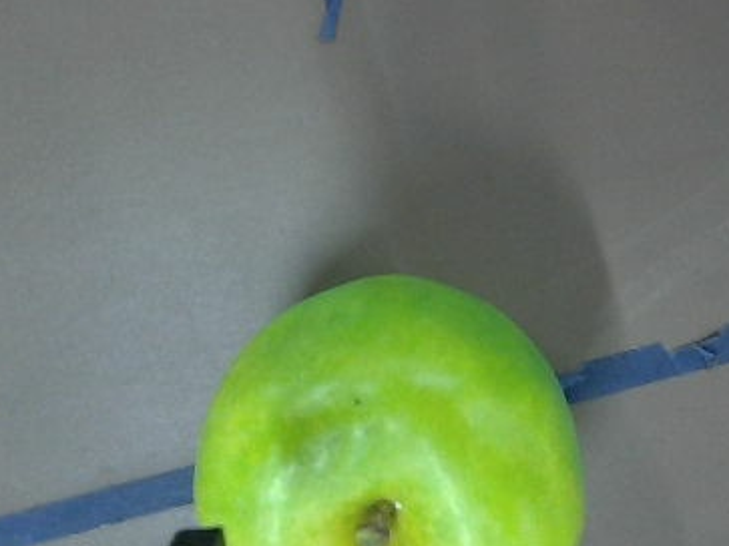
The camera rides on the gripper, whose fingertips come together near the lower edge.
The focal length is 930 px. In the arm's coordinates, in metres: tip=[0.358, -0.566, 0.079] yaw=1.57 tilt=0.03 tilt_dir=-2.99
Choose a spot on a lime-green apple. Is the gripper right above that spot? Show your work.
Lime-green apple: pixel (388, 474)
Where the gripper would land: (500, 515)
Offset right in the picture ≈ -0.020 m
Offset up in the picture ≈ 0.008 m
Picture right, in the arm's axes = (cos(yaw), sin(yaw)) = (cos(1.57), sin(1.57)) = (0.001, 1.000)
Picture up, in the arm's axes = (-sin(yaw), cos(yaw)) = (-1.000, 0.001)
Move = offset right · picture right + offset up · picture up = -0.020 · (0.001, 1.000) + 0.008 · (-1.000, 0.001) = (-0.008, -0.020) m
New position = tip + move = (0.358, -0.566) + (-0.008, -0.020) = (0.350, -0.586) m
Length of the move = √((-0.008)² + (-0.020)²) = 0.022 m
Lined up (within 0.02 m)? 0.022 ≥ 0.02, so no
